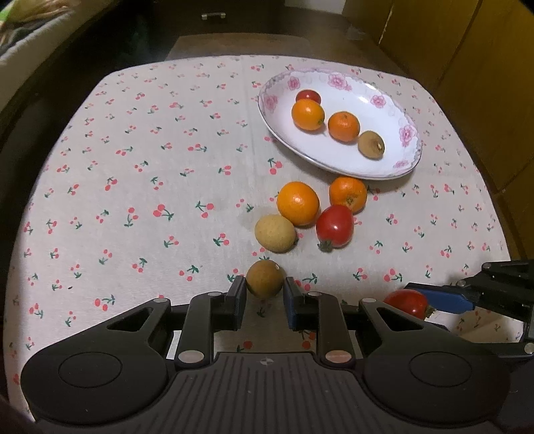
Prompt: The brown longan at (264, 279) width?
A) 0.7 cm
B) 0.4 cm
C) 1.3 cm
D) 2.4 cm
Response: D) 2.4 cm

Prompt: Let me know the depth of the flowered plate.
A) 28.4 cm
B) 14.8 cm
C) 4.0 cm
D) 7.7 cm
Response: A) 28.4 cm

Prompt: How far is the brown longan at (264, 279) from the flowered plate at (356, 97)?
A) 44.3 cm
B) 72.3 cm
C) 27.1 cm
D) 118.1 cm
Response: C) 27.1 cm

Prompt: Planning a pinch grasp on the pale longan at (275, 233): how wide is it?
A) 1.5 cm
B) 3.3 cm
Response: B) 3.3 cm

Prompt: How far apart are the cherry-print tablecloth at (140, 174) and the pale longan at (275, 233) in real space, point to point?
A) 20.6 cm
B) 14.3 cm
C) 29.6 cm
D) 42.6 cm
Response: B) 14.3 cm

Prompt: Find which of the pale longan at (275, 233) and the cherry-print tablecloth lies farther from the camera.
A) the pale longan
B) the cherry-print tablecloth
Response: B) the cherry-print tablecloth

